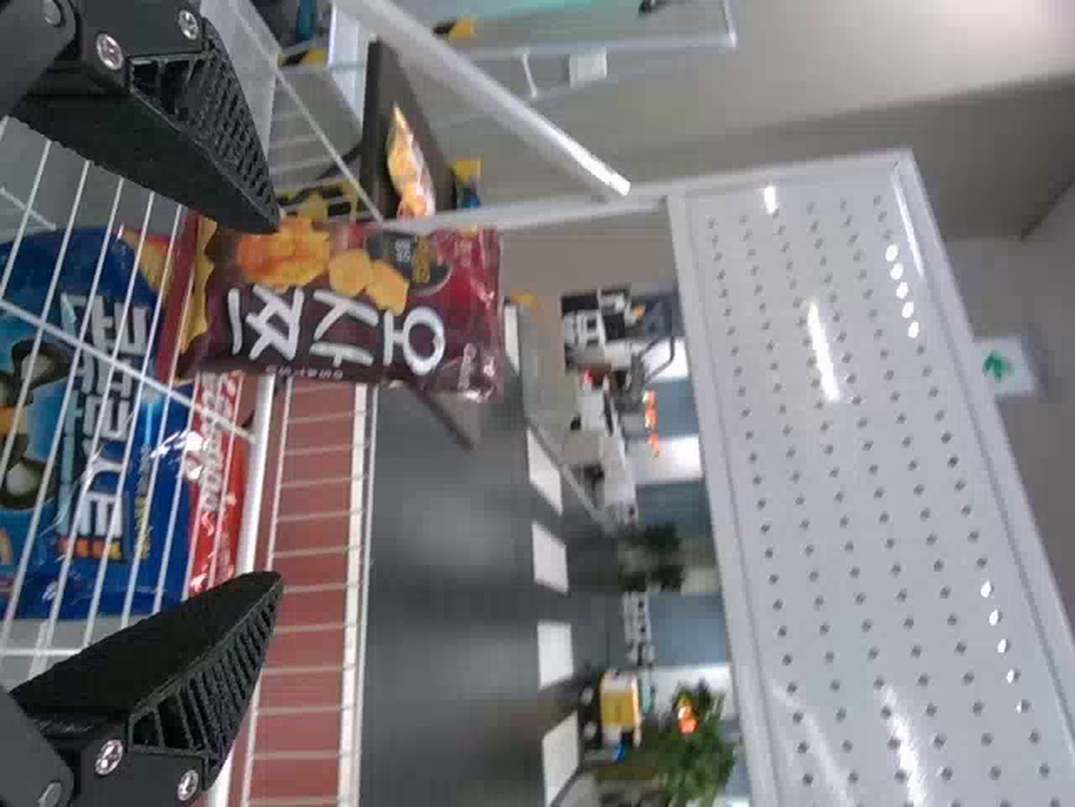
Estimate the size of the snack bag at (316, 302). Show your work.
Real size ≈ 22.5 cm
Endpoints: (193, 294), (498, 315)
Size in pixels = √((498 - 193)² + (315 - 294)²) = 306 px
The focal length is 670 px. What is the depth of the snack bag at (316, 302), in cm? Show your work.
Distance = focal length × real size / size in pixels = 670 × 22.5 / 306 = 49.3 cm
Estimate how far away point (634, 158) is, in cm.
207.2
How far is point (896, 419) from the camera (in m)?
0.442
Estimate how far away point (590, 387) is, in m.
7.736
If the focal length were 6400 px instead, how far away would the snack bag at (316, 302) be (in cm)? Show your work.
Distance = focal length × real size / size in pixels = 6400 × 22.5 / 306 = 470.6 cm
